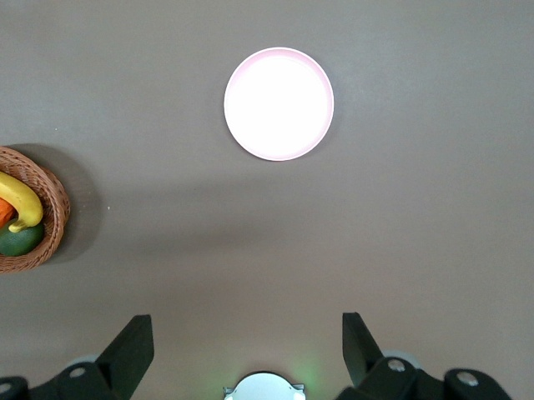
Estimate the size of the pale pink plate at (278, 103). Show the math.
Actual size ≈ 19.8 cm
Edge pixels: (279, 47), (279, 161)
Size in the image = 161 - 47 = 114 px
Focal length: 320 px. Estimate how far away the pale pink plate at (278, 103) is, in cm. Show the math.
Distance from the camera = focal length * actual size / size in the image = 320 * 19.8 / 114 = 55.6 cm
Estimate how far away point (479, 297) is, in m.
0.676
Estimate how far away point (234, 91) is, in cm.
58.2
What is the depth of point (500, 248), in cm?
65.0
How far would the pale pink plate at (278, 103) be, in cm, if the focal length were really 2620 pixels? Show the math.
Distance from the camera = focal length * actual size / size in the image = 2620 * 19.8 / 114 = 455.1 cm
